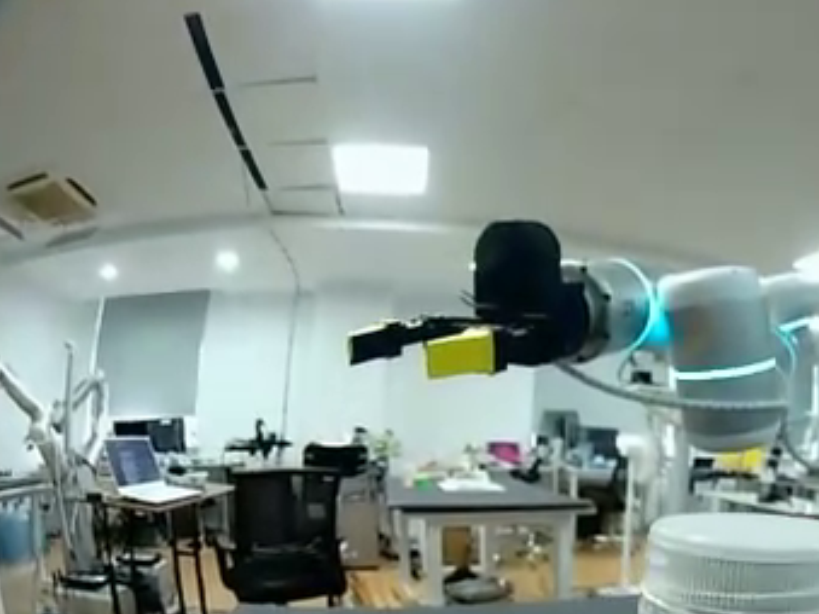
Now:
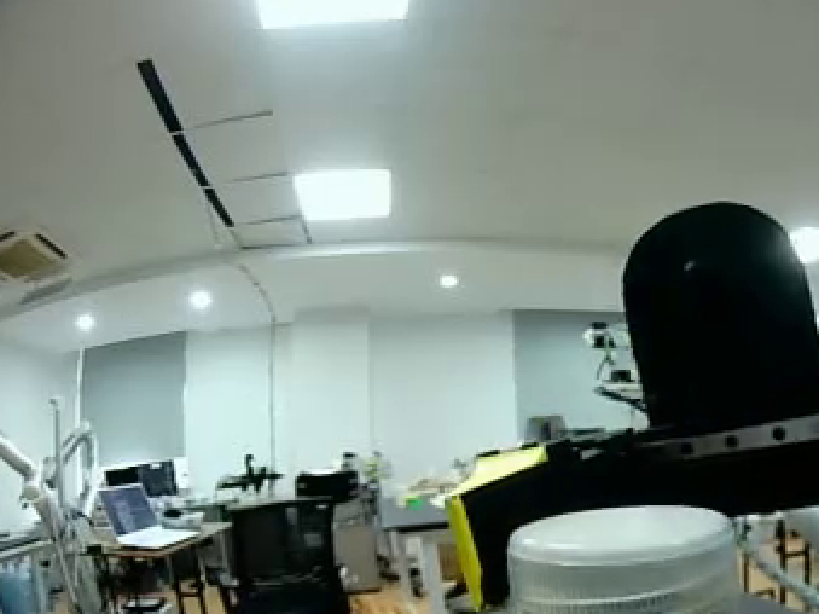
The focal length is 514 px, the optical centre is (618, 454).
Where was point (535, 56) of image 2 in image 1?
[585, 47]
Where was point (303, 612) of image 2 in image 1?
[298, 583]
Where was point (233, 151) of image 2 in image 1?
[273, 114]
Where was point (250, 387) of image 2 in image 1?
[267, 353]
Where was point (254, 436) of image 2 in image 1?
[268, 401]
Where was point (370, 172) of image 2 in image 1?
[409, 149]
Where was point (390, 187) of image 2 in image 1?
[427, 165]
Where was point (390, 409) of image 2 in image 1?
[406, 388]
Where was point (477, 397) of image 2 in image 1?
[493, 385]
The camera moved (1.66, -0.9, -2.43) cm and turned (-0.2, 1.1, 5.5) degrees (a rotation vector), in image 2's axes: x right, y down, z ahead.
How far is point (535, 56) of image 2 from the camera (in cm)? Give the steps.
Match in image 1: (585, 47)
Lens distortion: too large to triangulate
Depth by eye ≈ 148.5 cm
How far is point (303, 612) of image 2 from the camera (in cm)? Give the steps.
Match in image 1: (298, 583)
Lens distortion: too large to triangulate
Depth by eye ≈ 164.6 cm
